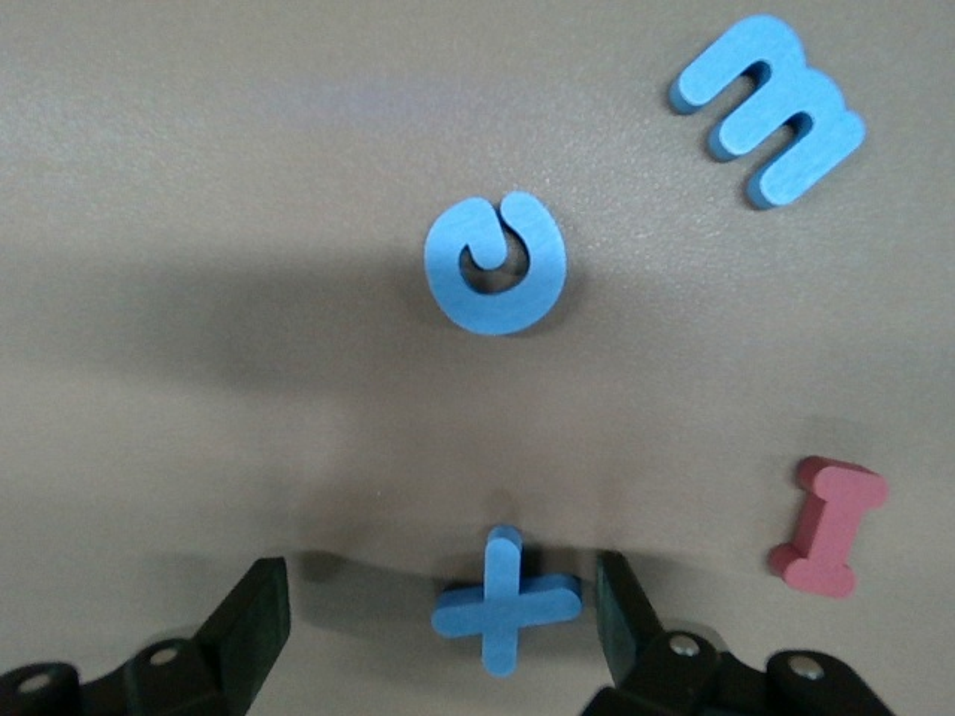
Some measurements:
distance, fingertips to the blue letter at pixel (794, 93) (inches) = 5.7
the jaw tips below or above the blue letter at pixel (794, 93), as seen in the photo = below
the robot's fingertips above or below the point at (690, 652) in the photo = above
